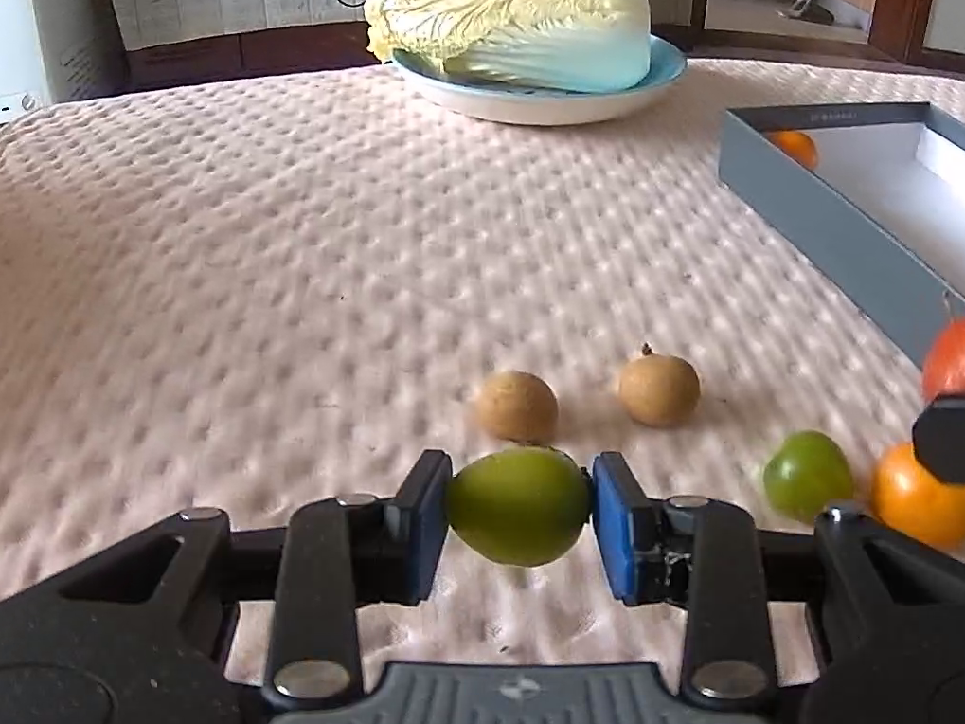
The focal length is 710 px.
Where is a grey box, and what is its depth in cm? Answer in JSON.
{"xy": [828, 193], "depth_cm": 29.1}
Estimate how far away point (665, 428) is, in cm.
23.2
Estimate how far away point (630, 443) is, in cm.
22.7
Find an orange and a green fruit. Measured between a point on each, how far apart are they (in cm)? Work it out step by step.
Orange: pixel (925, 507), depth ~ 17.7 cm
Green fruit: pixel (519, 507), depth ~ 13.9 cm
Gap in the image plane ~ 12.0 cm
Depth gap = 17.7 - 13.9 = 3.8 cm
Straight-line distance = sqrt(gap in the image plane**2 + depth gap**2) = sqrt(12.0**2 + 3.8**2) = 12.6 cm
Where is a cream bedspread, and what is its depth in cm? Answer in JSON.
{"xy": [241, 278], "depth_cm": 29.3}
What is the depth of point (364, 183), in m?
0.366
